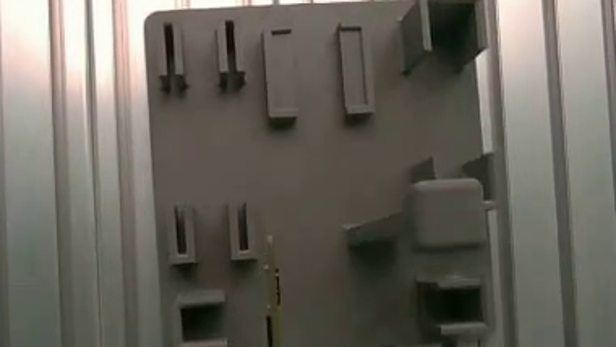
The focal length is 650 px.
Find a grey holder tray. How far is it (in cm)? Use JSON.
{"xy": [305, 120], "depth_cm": 39.9}
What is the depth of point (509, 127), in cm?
41.2
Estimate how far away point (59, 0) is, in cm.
40.7
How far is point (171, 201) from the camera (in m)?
0.395
